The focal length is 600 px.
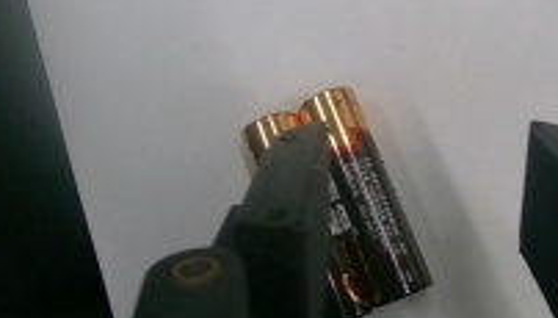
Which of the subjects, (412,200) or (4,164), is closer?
(412,200)

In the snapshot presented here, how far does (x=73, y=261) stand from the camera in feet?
0.552

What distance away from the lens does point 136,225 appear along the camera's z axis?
153mm

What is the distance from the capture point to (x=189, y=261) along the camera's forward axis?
0.077m

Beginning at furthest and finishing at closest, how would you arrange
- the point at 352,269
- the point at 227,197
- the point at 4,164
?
the point at 4,164, the point at 227,197, the point at 352,269

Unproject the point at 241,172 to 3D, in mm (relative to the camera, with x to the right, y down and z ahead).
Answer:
(-8, 3, 151)

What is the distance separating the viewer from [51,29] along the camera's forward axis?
6.69 inches

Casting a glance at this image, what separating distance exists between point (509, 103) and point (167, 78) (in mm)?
87

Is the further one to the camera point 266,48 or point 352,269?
point 266,48

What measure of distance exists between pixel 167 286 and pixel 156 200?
3.29 inches

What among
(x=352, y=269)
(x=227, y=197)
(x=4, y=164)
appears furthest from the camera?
(x=4, y=164)

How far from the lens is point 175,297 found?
7.0 centimetres

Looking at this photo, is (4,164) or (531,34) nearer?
(531,34)

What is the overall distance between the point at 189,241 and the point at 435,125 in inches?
2.59

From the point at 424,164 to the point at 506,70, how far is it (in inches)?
1.24

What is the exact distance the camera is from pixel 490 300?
132 mm

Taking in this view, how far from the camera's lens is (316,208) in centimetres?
8.5

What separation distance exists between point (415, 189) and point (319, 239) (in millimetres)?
63

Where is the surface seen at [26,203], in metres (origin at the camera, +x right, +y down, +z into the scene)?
(-0.066, 0.012, 0.173)

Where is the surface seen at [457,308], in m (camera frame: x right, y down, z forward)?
(0.041, 0.034, 0.133)

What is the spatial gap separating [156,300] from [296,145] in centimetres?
3.9

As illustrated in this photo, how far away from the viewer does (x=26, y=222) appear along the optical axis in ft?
0.561

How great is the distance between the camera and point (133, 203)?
0.508 feet
